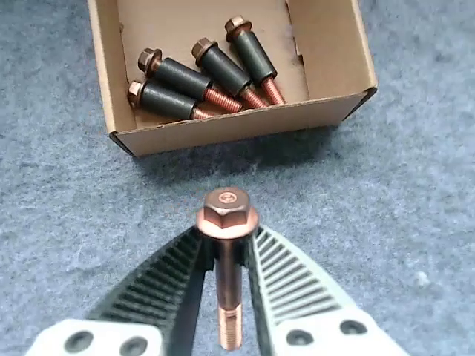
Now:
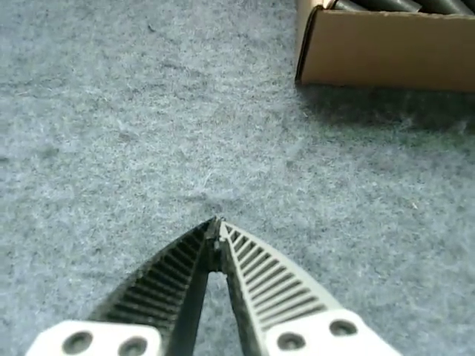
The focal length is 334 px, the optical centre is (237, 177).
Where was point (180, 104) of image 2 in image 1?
[44, 197]
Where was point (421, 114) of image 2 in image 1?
[228, 161]
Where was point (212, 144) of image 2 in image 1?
[77, 224]
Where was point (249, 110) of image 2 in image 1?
[100, 188]
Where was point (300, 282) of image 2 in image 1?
on the gripper
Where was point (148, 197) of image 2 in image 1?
[37, 279]
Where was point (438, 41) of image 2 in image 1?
[211, 127]
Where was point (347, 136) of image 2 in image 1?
[177, 193]
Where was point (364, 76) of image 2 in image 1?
[179, 145]
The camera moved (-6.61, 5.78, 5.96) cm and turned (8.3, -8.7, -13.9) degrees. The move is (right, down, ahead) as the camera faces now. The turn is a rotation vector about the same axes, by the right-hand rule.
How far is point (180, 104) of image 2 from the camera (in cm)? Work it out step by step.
In image 1: (44, 197)
Lens distortion: small
Without the rotation = (44, 197) rotated by (-8.3, 8.7, 13.9) degrees = (100, 204)
Shift in y = 204 - 104 = 100 px
Pixels from centre = 204 - 177 = 27 px
Depth = (focal length × move down - pixels from centre × move ahead) / shift = (334 × 5.78 - 27 × 5.96) / 100 = (1930.52 - 160.92) / 100 = 1769.6 / 100 = 17.7 cm
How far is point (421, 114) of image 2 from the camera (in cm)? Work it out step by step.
In image 1: (228, 161)
Lens distortion: small
Without the rotation = (228, 161) rotated by (-8.3, 8.7, 13.9) degrees = (277, 214)
Shift in x = 277 - 421 = -144 px
Pixels from centre = 277 - 237 = 40 px
Depth = (focal length × move right - pixels from centre × move ahead) / shift = (334 × (-6.61) - 40 × 5.96) / (-144) = (-2207.74 - 238.4) / (-144) = -2446.14 / (-144) = 17.0 cm
